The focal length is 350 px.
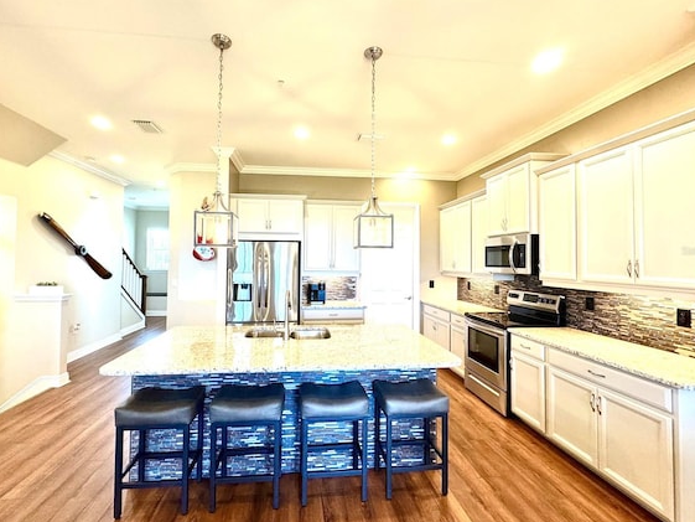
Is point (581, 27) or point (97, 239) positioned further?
point (97, 239)

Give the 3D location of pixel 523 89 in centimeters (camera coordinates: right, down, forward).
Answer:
(142, -140, 288)

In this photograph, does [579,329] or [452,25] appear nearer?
[452,25]

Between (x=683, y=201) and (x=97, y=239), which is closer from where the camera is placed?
(x=683, y=201)

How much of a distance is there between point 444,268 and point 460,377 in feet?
5.32

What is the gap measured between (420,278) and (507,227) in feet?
6.41

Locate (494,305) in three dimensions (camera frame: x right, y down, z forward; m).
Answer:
(1.90, 0.57, 4.67)

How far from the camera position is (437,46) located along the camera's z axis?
7.41 feet

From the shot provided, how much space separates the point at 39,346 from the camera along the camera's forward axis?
12.9 ft

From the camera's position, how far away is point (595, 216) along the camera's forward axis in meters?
2.73

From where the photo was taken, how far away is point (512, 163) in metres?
3.58

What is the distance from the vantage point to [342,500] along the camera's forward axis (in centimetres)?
222

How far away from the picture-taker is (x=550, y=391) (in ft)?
9.28

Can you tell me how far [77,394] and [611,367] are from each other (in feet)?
16.2

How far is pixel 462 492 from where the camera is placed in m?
2.33

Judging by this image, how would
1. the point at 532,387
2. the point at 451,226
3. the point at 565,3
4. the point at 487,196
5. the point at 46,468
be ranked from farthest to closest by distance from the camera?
the point at 451,226
the point at 487,196
the point at 532,387
the point at 46,468
the point at 565,3

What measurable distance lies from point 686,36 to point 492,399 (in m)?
3.14

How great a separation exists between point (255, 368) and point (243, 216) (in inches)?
122

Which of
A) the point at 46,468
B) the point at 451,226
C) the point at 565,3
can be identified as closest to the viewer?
the point at 565,3

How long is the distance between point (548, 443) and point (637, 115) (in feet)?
8.75

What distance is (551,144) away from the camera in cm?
364

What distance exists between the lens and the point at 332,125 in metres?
3.57

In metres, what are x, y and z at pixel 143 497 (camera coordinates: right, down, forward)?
(-1.29, 1.48, 2.19)
